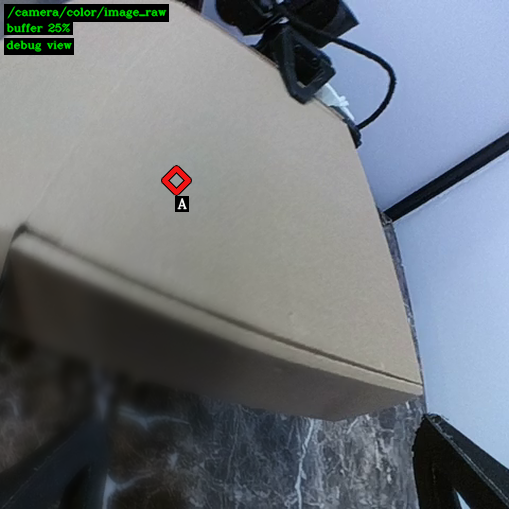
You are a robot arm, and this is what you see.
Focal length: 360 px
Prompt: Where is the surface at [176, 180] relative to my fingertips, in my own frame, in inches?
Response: 1.2 inches to the left, 2.2 inches up, 2.5 inches forward

